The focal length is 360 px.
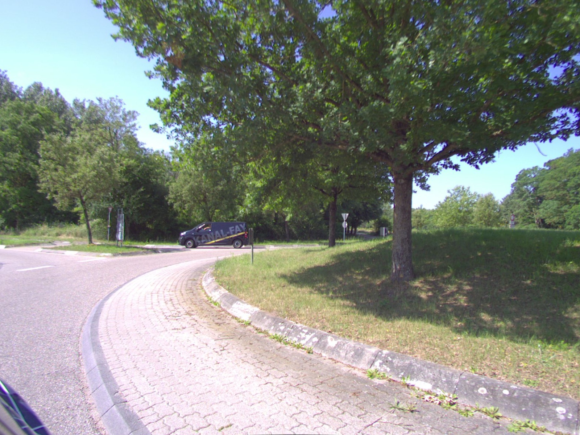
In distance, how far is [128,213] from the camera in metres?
31.2

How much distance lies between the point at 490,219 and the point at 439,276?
38322 millimetres

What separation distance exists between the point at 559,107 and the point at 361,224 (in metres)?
75.2

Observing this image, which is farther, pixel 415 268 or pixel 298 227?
pixel 298 227

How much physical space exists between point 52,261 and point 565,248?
58.7 ft

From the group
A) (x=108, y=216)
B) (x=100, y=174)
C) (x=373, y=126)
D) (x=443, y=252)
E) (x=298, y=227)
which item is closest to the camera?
(x=373, y=126)

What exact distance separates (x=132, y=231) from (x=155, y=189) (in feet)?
14.3

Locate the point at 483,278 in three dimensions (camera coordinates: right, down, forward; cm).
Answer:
(332, 102, 615)

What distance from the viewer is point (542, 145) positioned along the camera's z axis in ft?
13.7

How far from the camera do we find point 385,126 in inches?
193

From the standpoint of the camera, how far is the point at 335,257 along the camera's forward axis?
10.9 m

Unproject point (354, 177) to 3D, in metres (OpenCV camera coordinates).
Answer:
(2.50, -1.51, 13.90)

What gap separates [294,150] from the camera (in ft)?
25.5

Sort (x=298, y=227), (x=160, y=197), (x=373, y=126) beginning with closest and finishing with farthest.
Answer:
(x=373, y=126)
(x=160, y=197)
(x=298, y=227)

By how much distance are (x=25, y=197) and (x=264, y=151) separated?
45.2m

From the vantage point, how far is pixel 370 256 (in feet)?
31.4

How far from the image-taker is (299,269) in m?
9.99

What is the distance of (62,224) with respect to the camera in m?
39.2

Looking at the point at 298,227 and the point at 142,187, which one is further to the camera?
the point at 298,227

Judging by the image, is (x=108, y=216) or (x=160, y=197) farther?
(x=160, y=197)

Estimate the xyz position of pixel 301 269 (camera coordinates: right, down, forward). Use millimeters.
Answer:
(329, 1410, 10024)

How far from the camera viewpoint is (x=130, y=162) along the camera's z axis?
31511 millimetres

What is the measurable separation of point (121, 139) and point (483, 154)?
3263cm
